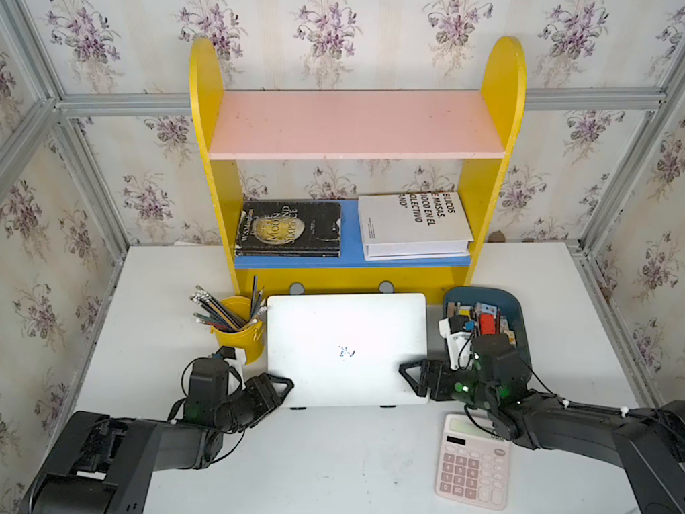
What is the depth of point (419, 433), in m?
0.915
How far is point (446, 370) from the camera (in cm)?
81.8
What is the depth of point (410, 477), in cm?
86.6
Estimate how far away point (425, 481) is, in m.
0.856
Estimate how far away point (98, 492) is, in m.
0.460
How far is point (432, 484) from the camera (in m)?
0.853
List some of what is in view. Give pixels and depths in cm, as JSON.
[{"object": "black book", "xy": [313, 229], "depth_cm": 103.6}]
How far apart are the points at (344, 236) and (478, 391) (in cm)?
44.0
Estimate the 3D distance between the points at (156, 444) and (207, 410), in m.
0.244
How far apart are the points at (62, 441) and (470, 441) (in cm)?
65.1
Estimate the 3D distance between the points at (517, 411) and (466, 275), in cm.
41.3
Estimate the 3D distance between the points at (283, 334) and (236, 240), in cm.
27.0
